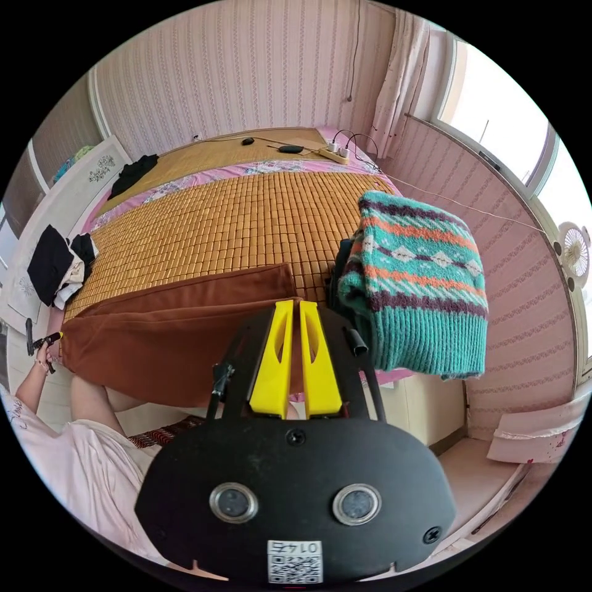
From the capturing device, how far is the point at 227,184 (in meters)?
0.62

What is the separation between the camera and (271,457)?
0.04 meters

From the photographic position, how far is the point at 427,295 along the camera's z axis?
19.4 cm

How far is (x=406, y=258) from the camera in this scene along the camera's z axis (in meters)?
0.22

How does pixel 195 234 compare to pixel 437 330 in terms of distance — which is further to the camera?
pixel 195 234

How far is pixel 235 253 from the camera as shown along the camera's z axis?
454mm

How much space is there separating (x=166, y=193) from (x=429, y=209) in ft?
3.49

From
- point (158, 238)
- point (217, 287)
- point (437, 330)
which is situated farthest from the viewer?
point (158, 238)

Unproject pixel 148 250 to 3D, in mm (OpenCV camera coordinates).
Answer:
(-546, -194, 481)

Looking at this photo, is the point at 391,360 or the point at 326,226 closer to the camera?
the point at 391,360

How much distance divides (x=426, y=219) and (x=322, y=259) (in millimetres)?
269

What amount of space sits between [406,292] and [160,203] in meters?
1.01

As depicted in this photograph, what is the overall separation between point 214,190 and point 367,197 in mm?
665

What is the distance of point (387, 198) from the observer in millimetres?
241

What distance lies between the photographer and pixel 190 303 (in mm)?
386

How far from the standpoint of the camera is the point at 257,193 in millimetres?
574

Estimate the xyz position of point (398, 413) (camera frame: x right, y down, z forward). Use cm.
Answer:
(51.5, 56.1, 68.1)

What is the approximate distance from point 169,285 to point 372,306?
0.49m

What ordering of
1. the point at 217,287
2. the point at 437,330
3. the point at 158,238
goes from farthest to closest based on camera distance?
the point at 158,238 → the point at 217,287 → the point at 437,330

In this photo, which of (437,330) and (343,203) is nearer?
(437,330)

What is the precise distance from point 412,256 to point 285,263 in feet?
0.96

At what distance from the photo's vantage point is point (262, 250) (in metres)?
0.46

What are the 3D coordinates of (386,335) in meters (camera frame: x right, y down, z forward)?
(0.108, 0.040, 0.191)
